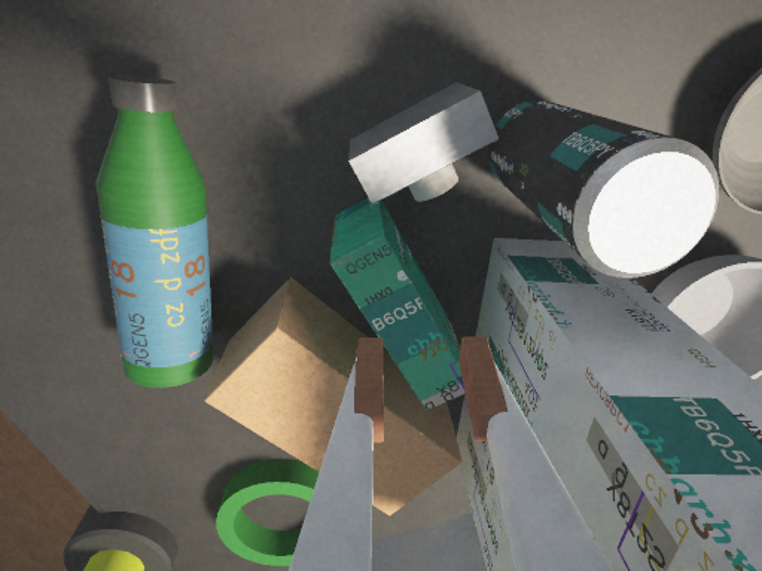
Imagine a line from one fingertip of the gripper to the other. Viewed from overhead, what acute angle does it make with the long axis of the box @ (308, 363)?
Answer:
about 45 degrees
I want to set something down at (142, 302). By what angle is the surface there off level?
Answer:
about 3 degrees
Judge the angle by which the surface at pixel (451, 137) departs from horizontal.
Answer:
about 0 degrees
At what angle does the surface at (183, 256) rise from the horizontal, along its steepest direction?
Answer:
about 48 degrees
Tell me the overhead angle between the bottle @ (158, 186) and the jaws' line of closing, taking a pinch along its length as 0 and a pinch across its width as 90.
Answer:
about 83 degrees
